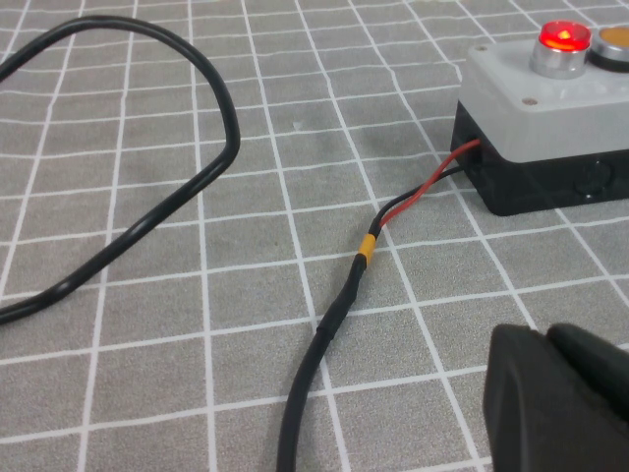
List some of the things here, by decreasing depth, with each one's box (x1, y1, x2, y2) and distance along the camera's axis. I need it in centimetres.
1. black cable: [369, 166, 464, 238], 30.6 cm
2. black cable: [276, 254, 368, 472], 27.0 cm
3. black cable: [0, 16, 240, 324], 26.7 cm

